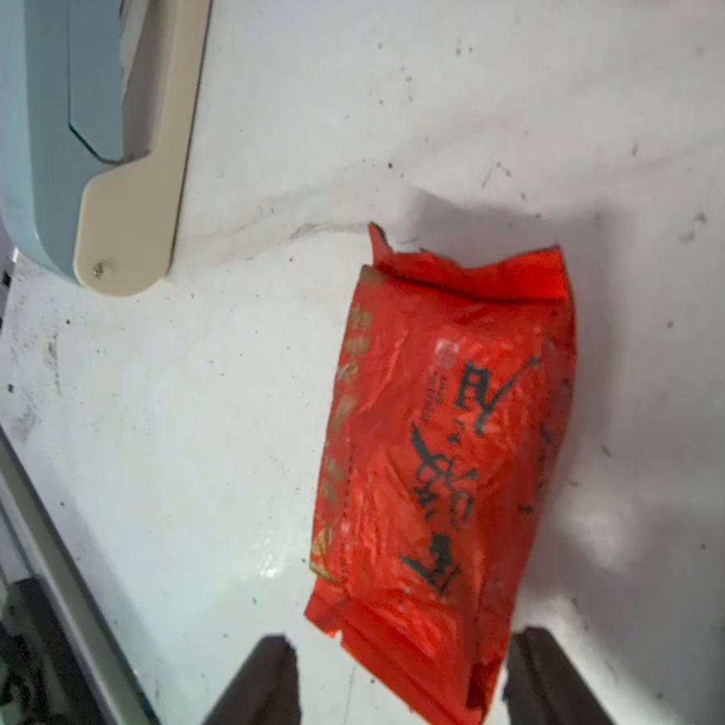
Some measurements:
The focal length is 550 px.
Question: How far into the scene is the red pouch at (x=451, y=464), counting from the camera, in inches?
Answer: 4 in

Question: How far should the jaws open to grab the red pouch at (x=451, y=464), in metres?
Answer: 0.05 m

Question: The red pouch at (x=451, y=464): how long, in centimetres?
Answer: 9 cm

